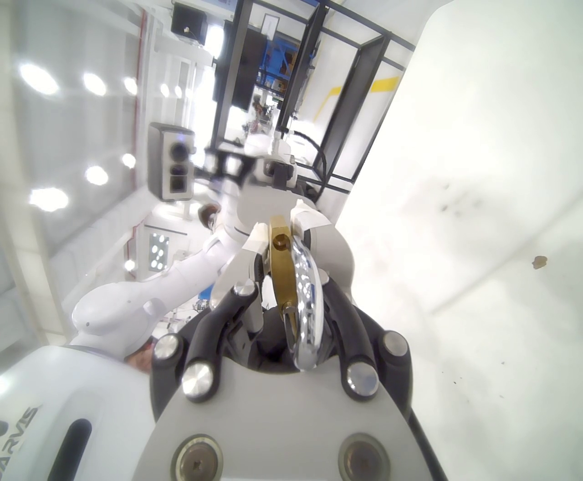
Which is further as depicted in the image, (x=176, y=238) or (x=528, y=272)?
(x=176, y=238)

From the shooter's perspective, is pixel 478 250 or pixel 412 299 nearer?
pixel 478 250

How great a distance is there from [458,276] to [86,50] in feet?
15.824

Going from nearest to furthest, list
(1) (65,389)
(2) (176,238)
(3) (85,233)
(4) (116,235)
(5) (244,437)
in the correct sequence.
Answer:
(5) (244,437), (1) (65,389), (3) (85,233), (4) (116,235), (2) (176,238)

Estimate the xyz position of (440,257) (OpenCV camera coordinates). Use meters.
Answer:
(0.214, 0.035, 0.303)

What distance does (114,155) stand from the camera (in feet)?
12.817

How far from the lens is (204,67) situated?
4.236 metres

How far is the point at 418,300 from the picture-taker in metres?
0.322

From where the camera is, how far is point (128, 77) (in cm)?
370.0

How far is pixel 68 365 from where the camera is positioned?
260mm

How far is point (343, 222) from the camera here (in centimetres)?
61.5

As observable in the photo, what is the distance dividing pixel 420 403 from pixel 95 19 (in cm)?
506.8

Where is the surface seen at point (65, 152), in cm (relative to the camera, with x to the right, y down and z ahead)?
(-327.7, -117.0, 297.3)

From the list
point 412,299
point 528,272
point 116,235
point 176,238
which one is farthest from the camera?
point 176,238

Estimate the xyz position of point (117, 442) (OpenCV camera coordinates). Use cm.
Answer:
(-19.3, 23.6, 22.2)

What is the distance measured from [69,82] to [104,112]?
72.8cm

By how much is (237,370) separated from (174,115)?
20.028ft

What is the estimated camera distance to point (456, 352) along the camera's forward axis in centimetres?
25.3

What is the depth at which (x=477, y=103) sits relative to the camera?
290 mm

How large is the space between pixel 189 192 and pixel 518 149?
0.366 m

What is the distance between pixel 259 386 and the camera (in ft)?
0.197

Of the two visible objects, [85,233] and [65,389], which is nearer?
[65,389]

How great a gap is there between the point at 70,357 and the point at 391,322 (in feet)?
1.565
